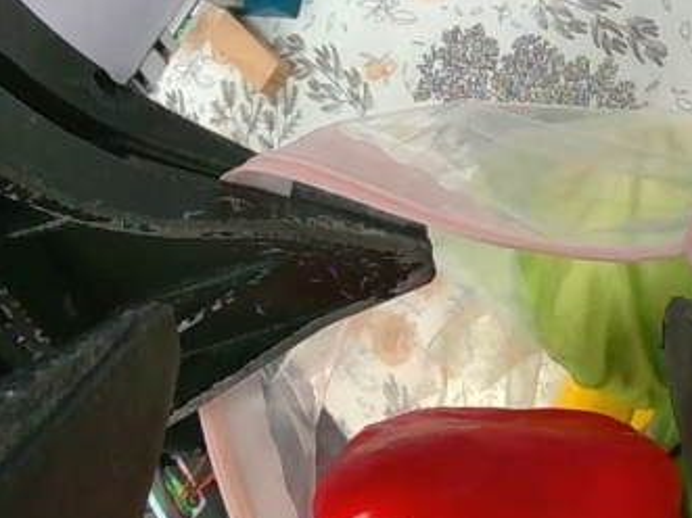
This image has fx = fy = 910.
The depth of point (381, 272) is 0.205 m.
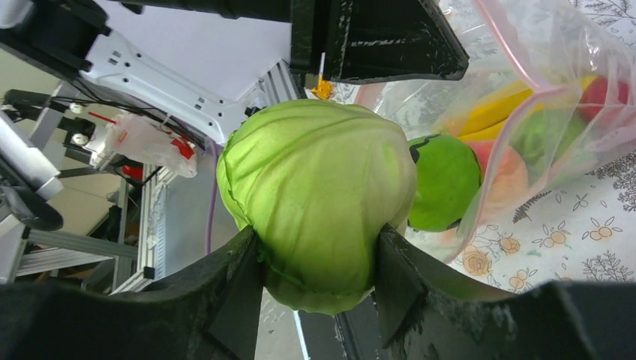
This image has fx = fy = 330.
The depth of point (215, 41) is 0.689 m.
